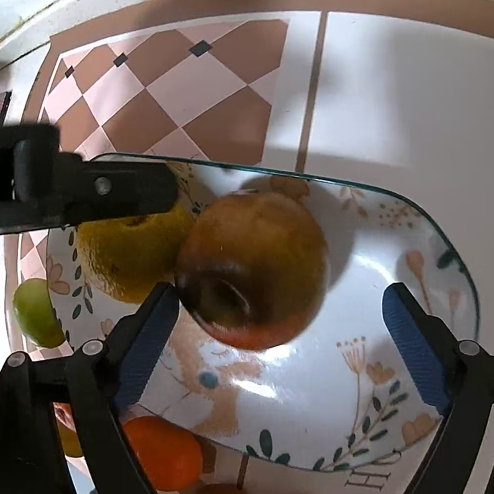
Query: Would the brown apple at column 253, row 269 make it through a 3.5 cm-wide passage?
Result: Nope
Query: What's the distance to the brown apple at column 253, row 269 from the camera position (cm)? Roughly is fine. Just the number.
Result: 9
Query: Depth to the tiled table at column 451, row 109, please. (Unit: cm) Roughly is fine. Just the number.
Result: 14
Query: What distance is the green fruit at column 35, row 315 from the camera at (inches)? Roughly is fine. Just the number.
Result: 6
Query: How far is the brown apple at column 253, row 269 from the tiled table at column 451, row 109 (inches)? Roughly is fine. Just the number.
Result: 5
